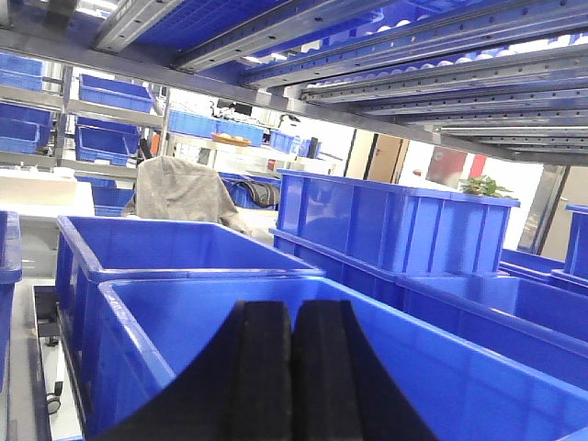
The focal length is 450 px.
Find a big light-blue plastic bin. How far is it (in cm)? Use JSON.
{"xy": [399, 229], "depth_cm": 84.7}
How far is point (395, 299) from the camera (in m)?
0.819
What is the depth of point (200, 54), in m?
0.839
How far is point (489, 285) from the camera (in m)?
0.937
